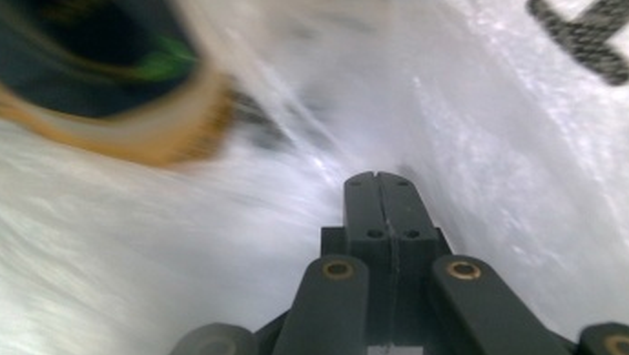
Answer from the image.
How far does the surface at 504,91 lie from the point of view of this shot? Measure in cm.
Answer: Close to 13.7cm.
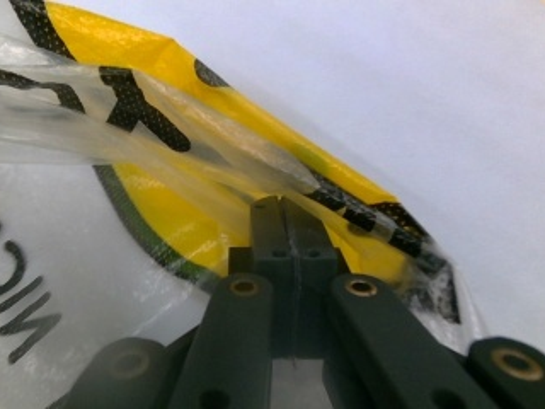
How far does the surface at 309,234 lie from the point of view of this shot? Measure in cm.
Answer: Close to 9.0cm.
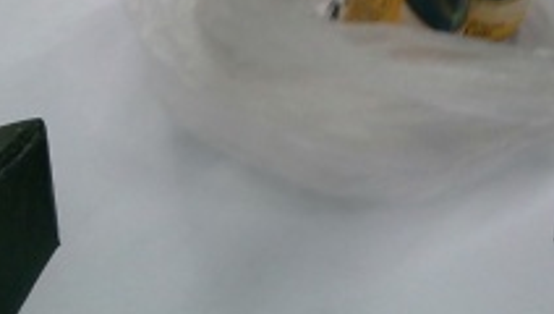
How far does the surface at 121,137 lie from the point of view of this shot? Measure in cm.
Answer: Close to 24.5cm.
